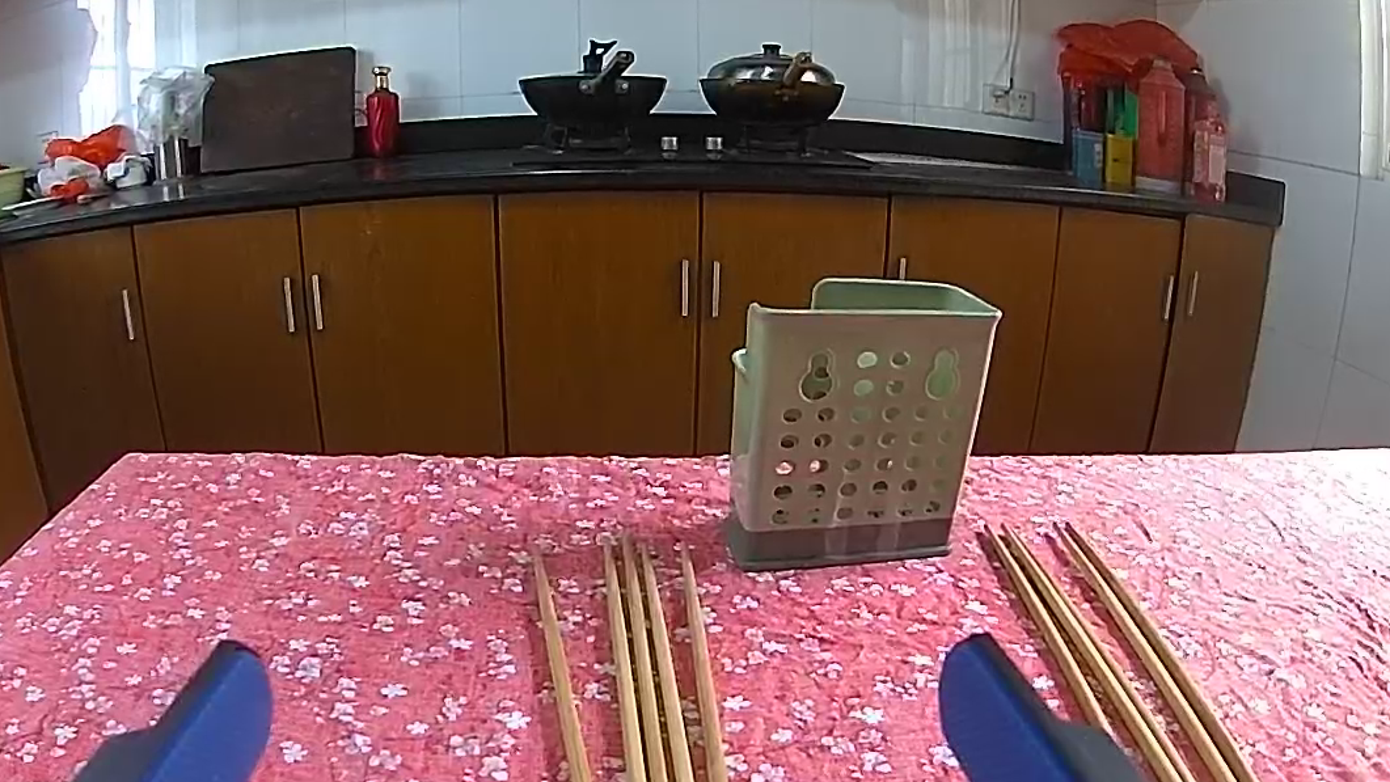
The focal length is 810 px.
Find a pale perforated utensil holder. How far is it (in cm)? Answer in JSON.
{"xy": [857, 389], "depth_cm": 38.6}
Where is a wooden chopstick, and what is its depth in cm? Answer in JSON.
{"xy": [696, 625], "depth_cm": 36.7}
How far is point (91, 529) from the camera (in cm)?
44.0
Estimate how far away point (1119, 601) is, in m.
0.370
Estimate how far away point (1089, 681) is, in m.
0.315
